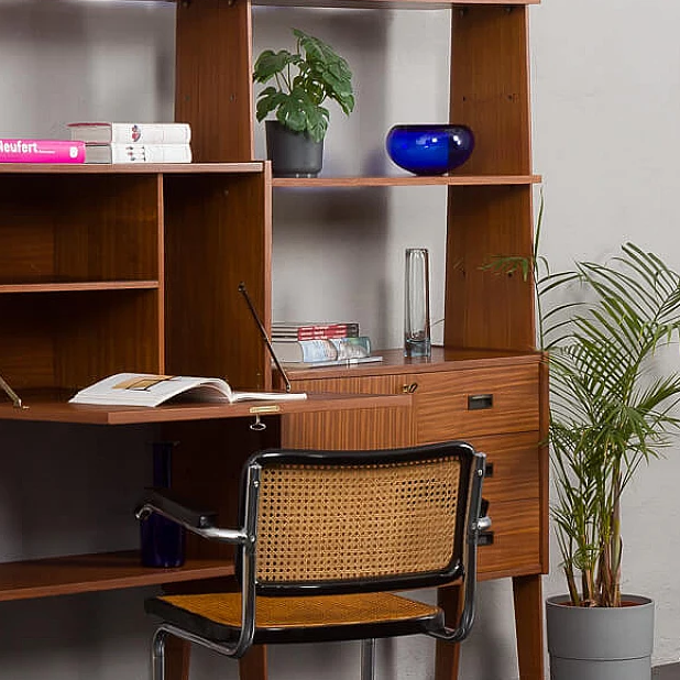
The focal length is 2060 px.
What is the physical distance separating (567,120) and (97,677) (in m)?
2.17

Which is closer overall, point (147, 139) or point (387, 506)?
point (387, 506)

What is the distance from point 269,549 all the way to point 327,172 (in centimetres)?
188

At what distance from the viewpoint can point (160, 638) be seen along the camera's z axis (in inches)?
168

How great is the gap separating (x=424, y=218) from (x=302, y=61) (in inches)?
30.6

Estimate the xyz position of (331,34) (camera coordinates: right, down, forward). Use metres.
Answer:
(-0.02, -0.84, 5.63)

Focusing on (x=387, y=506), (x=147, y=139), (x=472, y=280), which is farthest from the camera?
(x=472, y=280)

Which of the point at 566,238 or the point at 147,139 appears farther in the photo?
the point at 566,238

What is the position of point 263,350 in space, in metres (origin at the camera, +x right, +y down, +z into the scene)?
(-0.18, 0.02, 4.91)

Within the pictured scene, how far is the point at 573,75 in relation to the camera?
6131mm

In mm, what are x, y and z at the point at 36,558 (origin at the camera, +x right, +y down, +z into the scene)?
(-754, 544, 5101)

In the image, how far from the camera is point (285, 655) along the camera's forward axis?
18.3ft

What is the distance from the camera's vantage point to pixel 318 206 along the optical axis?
221 inches

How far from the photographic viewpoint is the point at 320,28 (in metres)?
5.60

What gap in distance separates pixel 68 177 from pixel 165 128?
0.98ft

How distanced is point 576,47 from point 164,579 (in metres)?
2.26

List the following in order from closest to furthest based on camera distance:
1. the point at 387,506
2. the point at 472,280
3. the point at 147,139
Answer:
the point at 387,506
the point at 147,139
the point at 472,280

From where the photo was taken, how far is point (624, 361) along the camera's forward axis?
5.90 m

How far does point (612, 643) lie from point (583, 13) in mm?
1846

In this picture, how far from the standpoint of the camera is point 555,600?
19.1 feet

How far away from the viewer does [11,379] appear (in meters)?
4.99

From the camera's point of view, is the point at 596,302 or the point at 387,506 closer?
the point at 387,506

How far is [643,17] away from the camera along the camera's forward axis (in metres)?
6.28
